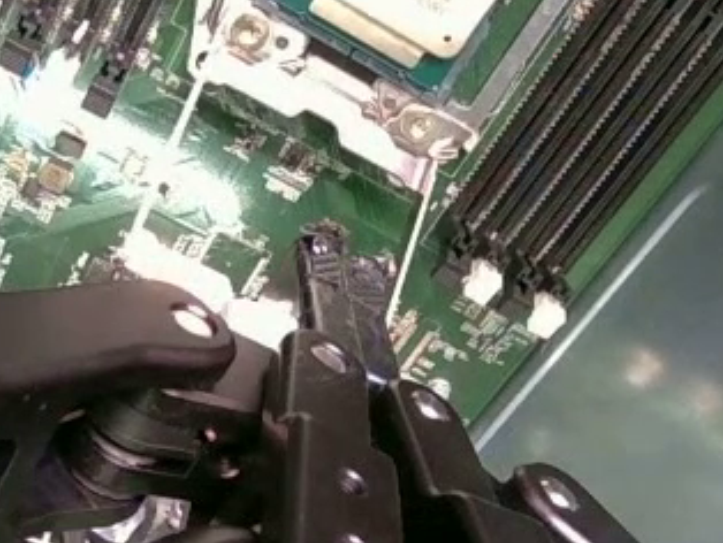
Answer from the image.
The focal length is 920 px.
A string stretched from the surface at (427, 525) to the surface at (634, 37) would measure 15.6 centimeters.
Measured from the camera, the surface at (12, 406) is 8.4 centimeters away.
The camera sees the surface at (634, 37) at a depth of 22.5 centimeters.
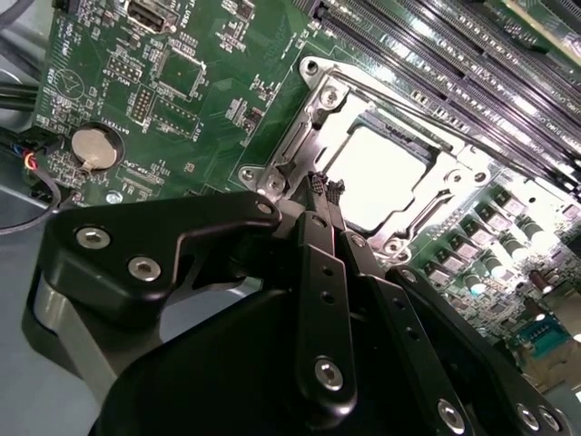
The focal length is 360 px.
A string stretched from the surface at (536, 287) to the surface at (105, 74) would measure 24.7 centimeters.
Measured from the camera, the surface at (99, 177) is 17.4 centimeters away.
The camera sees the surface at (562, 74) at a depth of 14.2 centimeters.
